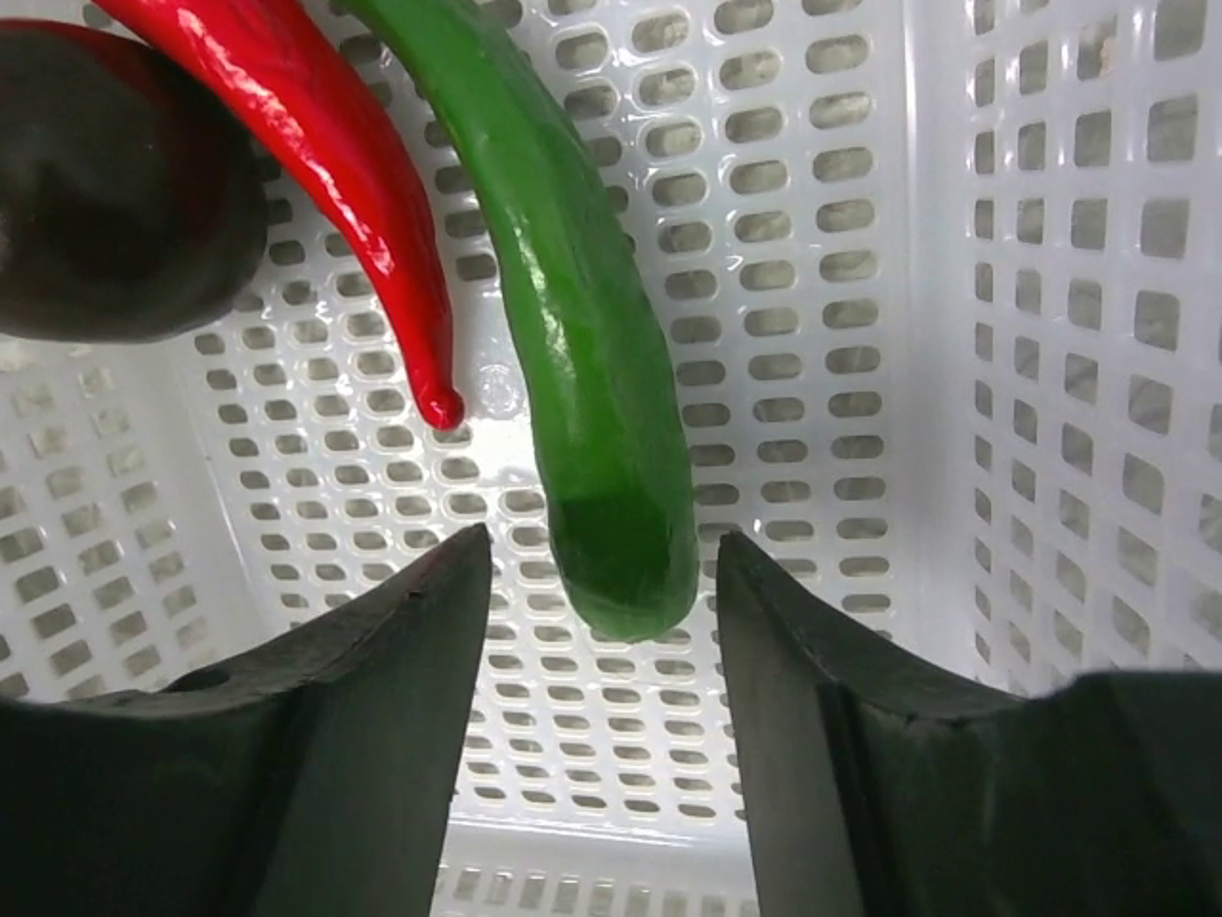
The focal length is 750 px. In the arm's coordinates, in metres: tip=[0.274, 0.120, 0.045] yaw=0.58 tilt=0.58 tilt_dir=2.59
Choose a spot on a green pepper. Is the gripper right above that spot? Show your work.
Green pepper: pixel (587, 335)
Spot straight below the gripper: (599, 547)
Offset right in the image ≈ 0.000 m
Offset up in the image ≈ 0.043 m
Image right, in the arm's axes = (cos(yaw), sin(yaw)) = (cos(0.58), sin(0.58)) = (0.836, 0.548)
Image up, in the arm's axes = (-sin(yaw), cos(yaw)) = (-0.548, 0.836)
Move = offset right × image right + offset up × image up = 0.000 × (0.836, 0.548) + 0.043 × (-0.548, 0.836) = (-0.024, 0.036) m
New position = tip + move = (0.274, 0.120) + (-0.024, 0.036) = (0.250, 0.156) m
Distance to move = √((-0.024)² + 0.036²) = 0.043 m
Lined up (within 0.02 m)? 0.043 ≥ 0.02, so no
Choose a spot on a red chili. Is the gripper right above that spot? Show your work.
Red chili: pixel (256, 52)
Spot straight below the gripper: (599, 547)
Offset right in the image ≈ -0.065 m
Offset up in the image ≈ 0.092 m
Image right, in the arm's axes = (cos(yaw), sin(yaw)) = (cos(0.58), sin(0.58)) = (0.836, 0.548)
Image up, in the arm's axes = (-sin(yaw), cos(yaw)) = (-0.548, 0.836)
Move = offset right × image right + offset up × image up = -0.065 × (0.836, 0.548) + 0.092 × (-0.548, 0.836) = (-0.105, 0.041) m
New position = tip + move = (0.274, 0.120) + (-0.105, 0.041) = (0.169, 0.161) m
Distance to move = √((-0.105)² + 0.041²) = 0.113 m
Lined up (within 0.02 m)? 0.113 ≥ 0.02, so no
